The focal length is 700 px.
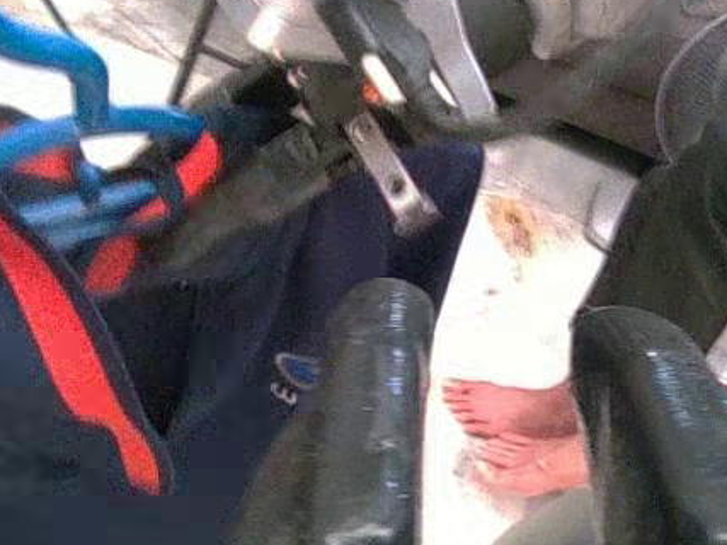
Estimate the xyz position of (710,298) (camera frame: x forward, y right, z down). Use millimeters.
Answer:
(738, 392, 31)

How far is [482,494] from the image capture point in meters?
0.914

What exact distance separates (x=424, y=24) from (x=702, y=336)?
0.720m

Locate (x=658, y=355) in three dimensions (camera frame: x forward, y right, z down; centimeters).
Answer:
(7.4, 3.3, 0.9)

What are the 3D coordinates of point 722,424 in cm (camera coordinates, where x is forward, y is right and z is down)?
(6.4, 3.5, 1.5)

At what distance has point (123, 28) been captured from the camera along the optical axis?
1.262 m

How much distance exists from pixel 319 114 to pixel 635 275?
0.693 metres

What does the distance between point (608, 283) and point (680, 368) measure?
79.7 cm

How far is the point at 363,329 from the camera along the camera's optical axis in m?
0.082

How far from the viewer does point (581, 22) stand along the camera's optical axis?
0.196 m

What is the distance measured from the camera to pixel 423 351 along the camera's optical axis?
0.087 meters

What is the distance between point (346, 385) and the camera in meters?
0.071

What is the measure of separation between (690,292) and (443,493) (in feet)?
1.343

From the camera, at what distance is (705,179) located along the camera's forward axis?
73.4cm

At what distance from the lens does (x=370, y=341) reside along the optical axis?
0.079 meters

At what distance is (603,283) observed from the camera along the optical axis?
2.715 ft
